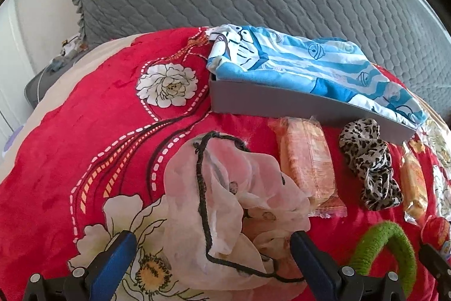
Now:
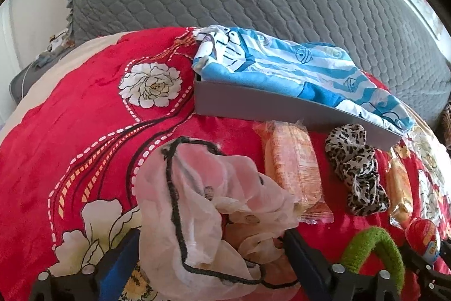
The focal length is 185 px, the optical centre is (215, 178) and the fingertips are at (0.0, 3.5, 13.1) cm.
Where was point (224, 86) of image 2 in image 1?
[238, 84]
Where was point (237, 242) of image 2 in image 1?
[252, 236]
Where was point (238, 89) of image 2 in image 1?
[252, 87]
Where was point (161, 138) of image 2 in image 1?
[180, 136]
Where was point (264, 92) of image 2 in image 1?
[277, 89]
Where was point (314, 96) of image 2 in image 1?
[327, 91]
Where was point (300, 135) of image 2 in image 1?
[314, 130]
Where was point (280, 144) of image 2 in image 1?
[294, 139]
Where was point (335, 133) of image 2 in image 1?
[349, 127]
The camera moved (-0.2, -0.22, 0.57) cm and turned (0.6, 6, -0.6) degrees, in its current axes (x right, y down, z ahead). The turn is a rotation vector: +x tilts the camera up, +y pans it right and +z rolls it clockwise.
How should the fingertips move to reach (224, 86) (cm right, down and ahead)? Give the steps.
Same point in image 1: (238, 84)
Lens distortion: too large to triangulate
Depth by eye ≈ 14.9 cm
Right of the camera ≈ 0.8 cm
Down from the camera ≈ -8.2 cm
Offset = (right, down, depth) − fingertips = (0.8, -8.2, 14.9) − (0.0, 3.5, 13.1) = (0.8, -11.7, 1.8) cm
If I closed now, would that point be between the fingertips? no
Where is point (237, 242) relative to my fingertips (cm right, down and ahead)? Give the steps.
Same point in image 1: (252, 236)
Lens distortion: small
Without the rotation = (252, 236) rotated by (-0.6, -6, 0.6) degrees = (232, 238)
Parallax in x = 232 − 237 = -5 px, too small to triangulate
Depth by eye ≈ 9.5 cm
Right of the camera = (x − centre x) × depth ÷ focal length = (237 − 215) × 9.5 ÷ 185 = 1.1 cm
Down from the camera = (y − centre y) × depth ÷ focal length = (242 − 178) × 9.5 ÷ 185 = 3.3 cm
Offset = (right, down, depth) − fingertips = (1.1, 3.3, 9.5) − (0.0, 3.5, 13.1) = (1.1, -0.2, -3.6) cm
If I closed now, would that point be between the fingertips? maybe
